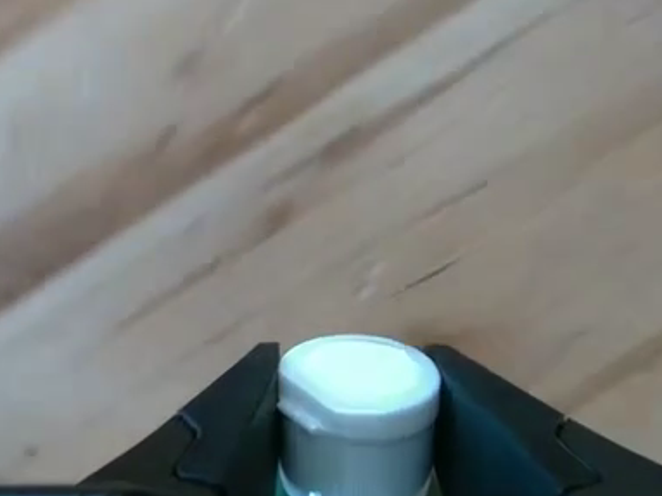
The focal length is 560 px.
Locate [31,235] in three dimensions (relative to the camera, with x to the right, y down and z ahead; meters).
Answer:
(-0.068, -0.003, 0.122)

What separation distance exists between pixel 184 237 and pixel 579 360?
102 millimetres

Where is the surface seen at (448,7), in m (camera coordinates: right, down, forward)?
(0.025, -0.052, 0.126)

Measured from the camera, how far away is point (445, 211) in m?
0.132

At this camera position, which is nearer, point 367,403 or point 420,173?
point 367,403

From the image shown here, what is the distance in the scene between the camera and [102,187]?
0.123m

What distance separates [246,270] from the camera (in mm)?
129

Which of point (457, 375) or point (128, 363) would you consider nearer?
point (457, 375)

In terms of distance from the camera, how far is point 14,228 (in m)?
0.122

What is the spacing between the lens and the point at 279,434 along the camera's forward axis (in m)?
0.090

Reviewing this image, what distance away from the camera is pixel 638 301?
141 millimetres

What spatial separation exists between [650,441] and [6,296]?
165mm

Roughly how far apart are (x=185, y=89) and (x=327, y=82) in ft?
0.102

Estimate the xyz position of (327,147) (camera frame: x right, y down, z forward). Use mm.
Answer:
(-1, -22, 127)

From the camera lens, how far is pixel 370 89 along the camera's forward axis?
12.6 cm

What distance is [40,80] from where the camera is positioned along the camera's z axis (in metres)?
0.118

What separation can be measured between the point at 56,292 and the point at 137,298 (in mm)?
19

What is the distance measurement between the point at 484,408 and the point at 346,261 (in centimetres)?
6.2

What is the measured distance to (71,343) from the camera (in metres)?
0.127

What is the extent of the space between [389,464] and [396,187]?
6.7 cm

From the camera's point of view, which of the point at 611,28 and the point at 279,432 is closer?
the point at 279,432
